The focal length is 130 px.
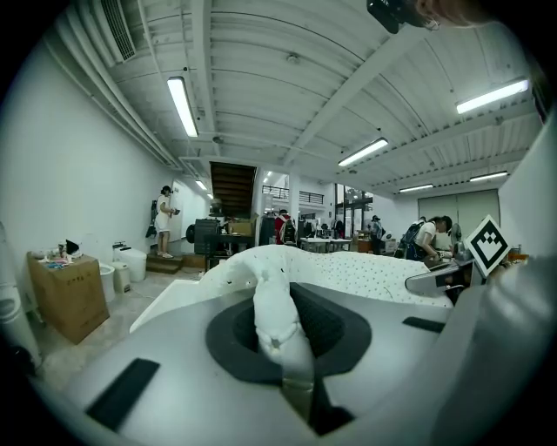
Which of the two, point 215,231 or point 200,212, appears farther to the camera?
point 200,212

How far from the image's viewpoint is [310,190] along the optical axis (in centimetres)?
488.0

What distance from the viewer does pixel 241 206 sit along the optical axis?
14.676ft

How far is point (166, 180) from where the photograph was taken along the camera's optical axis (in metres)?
2.877

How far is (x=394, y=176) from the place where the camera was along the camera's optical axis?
3.174 m

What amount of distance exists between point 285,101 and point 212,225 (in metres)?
2.760

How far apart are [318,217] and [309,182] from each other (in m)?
1.394

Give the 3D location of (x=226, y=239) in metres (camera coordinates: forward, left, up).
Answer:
(2.415, 1.021, -0.343)

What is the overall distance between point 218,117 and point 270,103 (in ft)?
2.947

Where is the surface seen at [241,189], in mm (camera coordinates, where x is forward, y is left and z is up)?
(4060, 1229, 1050)

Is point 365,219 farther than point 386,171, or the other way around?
point 365,219

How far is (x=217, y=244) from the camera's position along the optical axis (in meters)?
2.829

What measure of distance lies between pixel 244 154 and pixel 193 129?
1502mm

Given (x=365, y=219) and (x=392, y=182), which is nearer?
(x=392, y=182)

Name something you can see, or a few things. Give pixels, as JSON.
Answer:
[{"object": "mat", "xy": [277, 313]}]

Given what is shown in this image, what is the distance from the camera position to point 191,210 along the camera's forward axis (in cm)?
462.2

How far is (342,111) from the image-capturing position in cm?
150.6

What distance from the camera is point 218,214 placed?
3671mm
